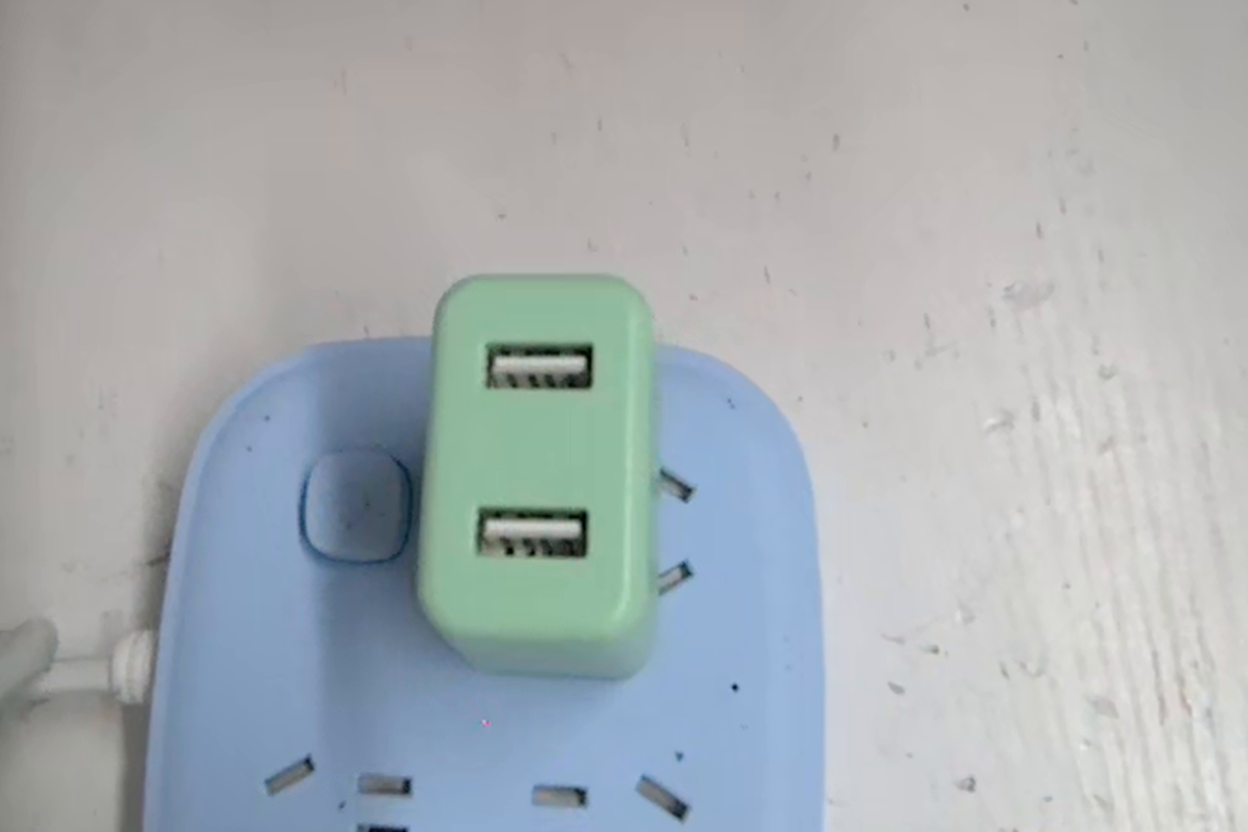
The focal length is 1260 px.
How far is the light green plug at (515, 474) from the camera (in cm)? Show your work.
Physical size ≈ 2.6 cm
Opposite edges: (425, 472), (660, 479)
Apparent size = √((660 − 425)² + (479 − 472)²) = 235 px
Depth = focal length × physical size ÷ apparent size = 1260 × 2.6 ÷ 235 = 13.9 cm
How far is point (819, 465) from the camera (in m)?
0.213
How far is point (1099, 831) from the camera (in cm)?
19.4
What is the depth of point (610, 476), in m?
0.140
